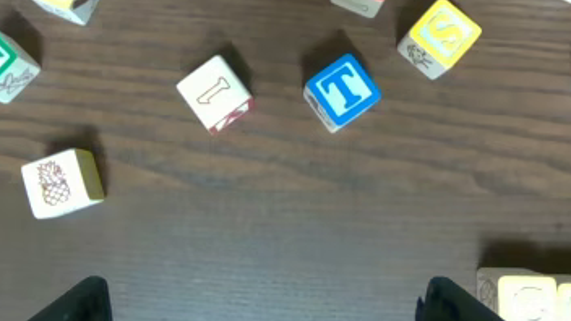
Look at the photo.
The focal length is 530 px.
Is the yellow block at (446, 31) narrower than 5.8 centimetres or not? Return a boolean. True
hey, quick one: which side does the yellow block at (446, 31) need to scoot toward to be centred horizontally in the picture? Left
